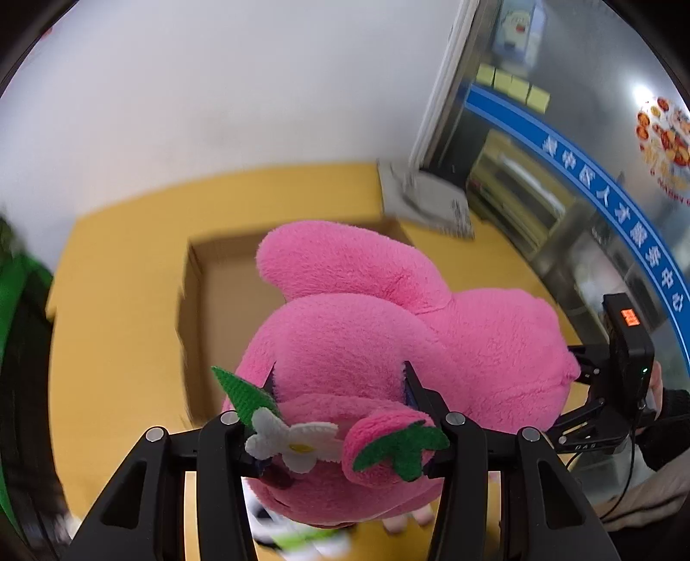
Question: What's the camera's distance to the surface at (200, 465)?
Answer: 2.1 in

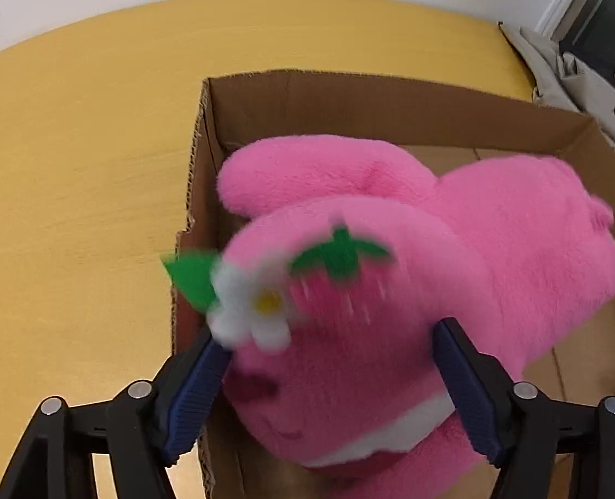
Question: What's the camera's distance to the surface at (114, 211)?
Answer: 9.8 in

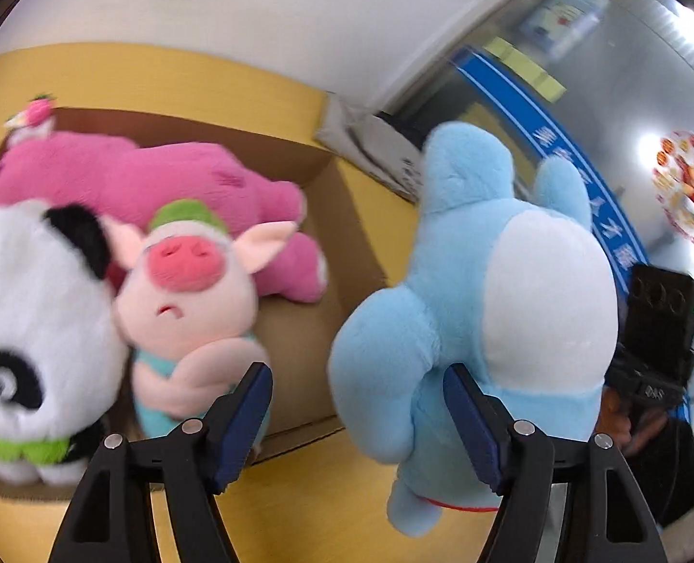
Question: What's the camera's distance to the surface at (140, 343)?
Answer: 5.3 in

